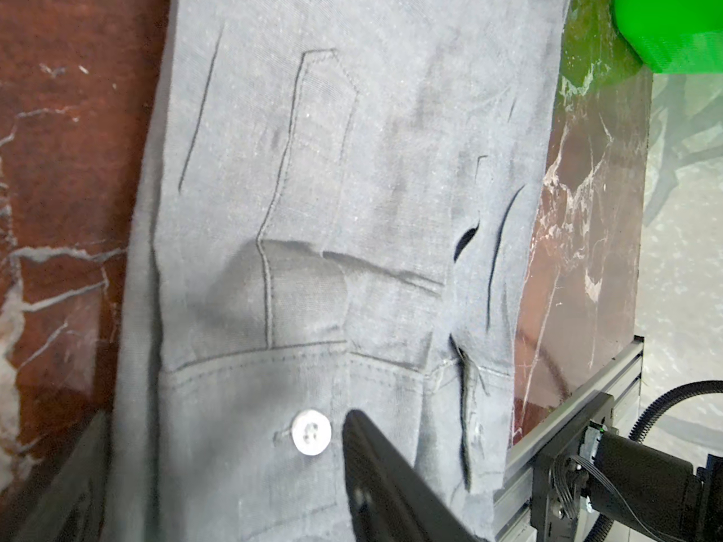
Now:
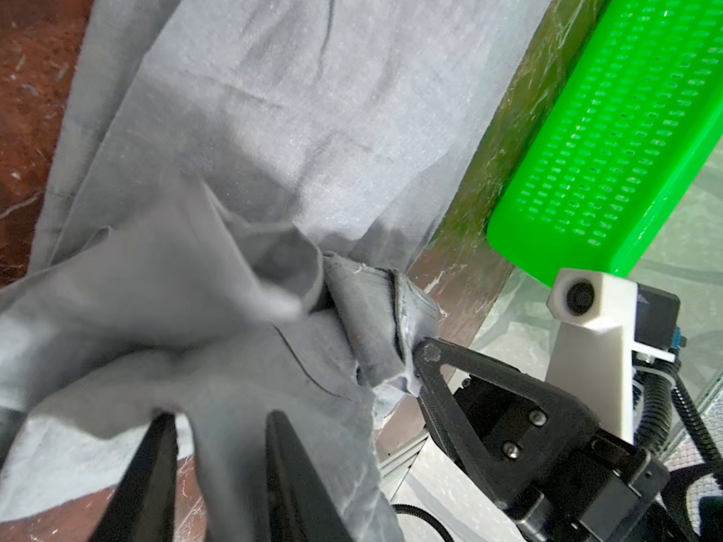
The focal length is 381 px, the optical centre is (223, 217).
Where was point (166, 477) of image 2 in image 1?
on the gripper
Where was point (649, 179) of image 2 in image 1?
out of view
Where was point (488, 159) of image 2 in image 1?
out of view
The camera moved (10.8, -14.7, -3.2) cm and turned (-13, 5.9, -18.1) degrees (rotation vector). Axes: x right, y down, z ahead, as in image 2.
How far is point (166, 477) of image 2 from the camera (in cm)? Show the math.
In image 1: it moves with the camera, so can't triangulate
Depth ≈ 7.7 cm
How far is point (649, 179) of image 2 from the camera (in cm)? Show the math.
In image 1: out of view, so can't triangulate
Depth ≈ 28.5 cm
